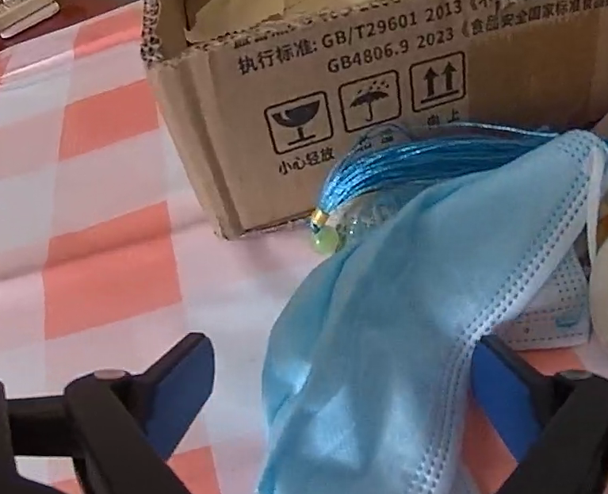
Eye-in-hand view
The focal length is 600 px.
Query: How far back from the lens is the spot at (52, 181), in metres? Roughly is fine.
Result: ~0.26 metres.
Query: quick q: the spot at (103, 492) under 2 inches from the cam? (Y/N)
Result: N.
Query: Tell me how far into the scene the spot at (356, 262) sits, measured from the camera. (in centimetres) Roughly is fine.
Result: ~15 centimetres.
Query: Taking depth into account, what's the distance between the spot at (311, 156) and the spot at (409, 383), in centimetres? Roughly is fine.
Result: ~8 centimetres.
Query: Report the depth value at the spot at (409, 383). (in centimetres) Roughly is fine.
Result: ~14 centimetres.
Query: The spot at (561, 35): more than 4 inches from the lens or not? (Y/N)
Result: Y.
